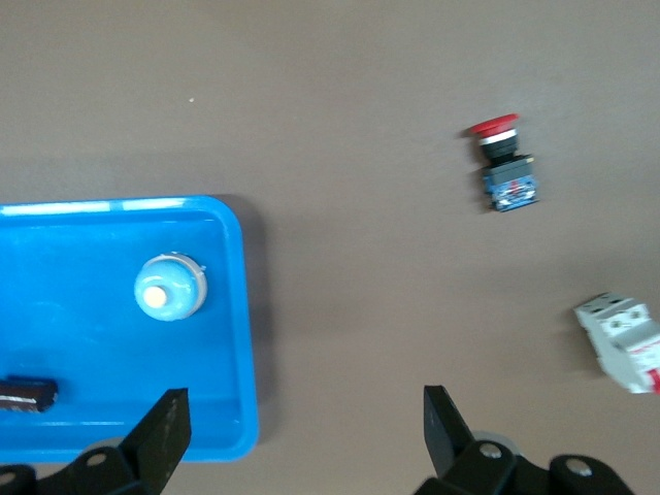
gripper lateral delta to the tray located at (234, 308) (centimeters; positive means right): -7.7
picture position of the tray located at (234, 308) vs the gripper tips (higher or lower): higher
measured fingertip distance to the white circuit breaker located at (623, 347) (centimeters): 29.7
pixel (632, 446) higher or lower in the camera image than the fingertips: lower
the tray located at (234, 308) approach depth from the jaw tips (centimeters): 20.2
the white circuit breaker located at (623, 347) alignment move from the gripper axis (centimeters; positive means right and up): (25.1, -3.9)
